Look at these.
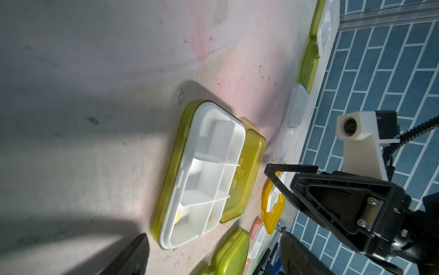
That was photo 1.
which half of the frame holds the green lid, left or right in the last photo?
Right
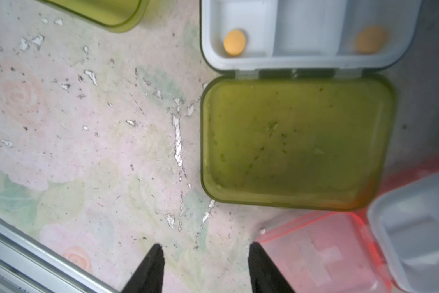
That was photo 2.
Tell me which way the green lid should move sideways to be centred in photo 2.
Left
